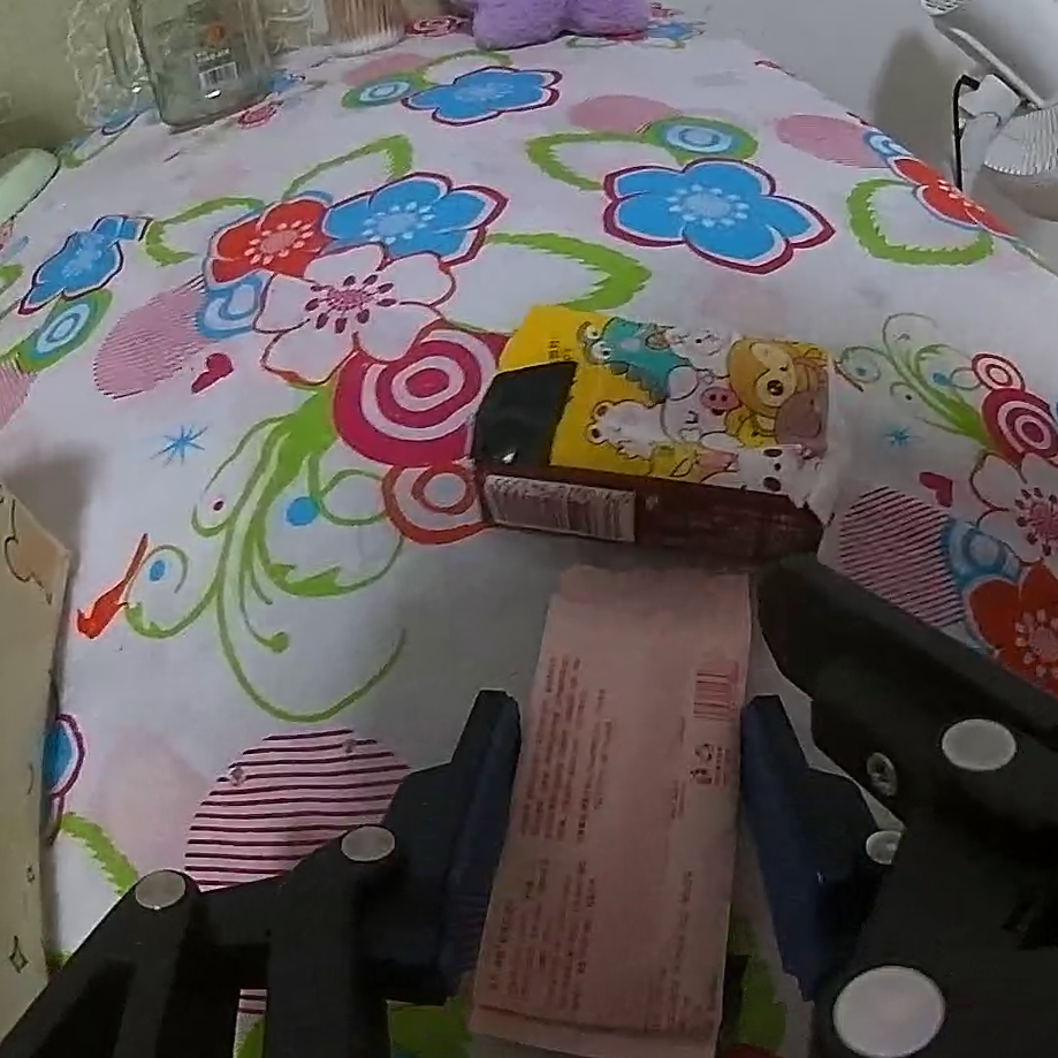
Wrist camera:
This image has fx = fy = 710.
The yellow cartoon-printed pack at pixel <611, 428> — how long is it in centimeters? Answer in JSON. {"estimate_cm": 7.1}
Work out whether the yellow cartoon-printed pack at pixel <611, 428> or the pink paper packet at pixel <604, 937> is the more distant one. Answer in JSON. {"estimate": "yellow cartoon-printed pack"}
